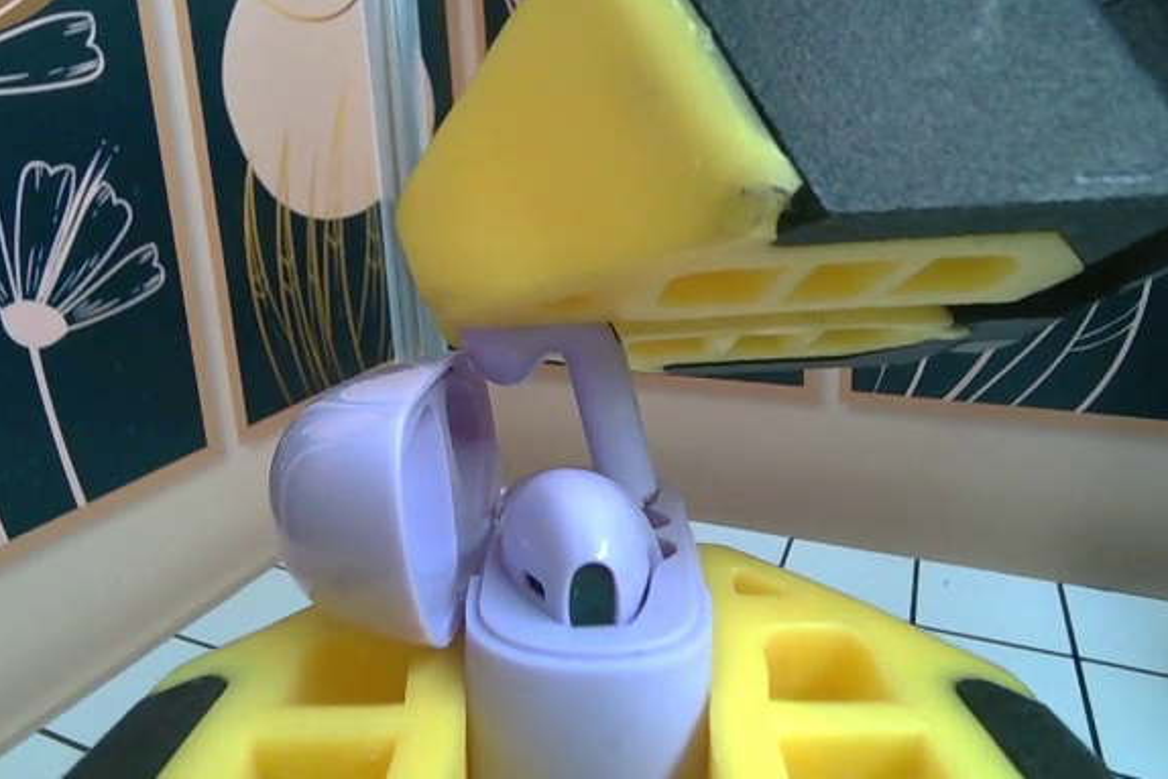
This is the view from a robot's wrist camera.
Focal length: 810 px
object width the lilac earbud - 1.5 centimeters
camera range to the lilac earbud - 6.7 centimeters
